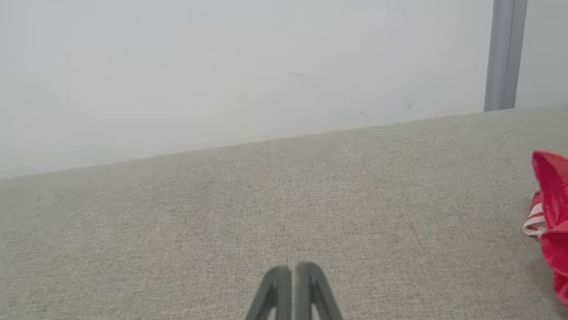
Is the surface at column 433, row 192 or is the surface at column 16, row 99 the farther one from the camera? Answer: the surface at column 16, row 99
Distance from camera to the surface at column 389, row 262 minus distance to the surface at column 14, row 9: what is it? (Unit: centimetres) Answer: around -30.8cm
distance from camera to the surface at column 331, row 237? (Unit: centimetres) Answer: around 29.3cm
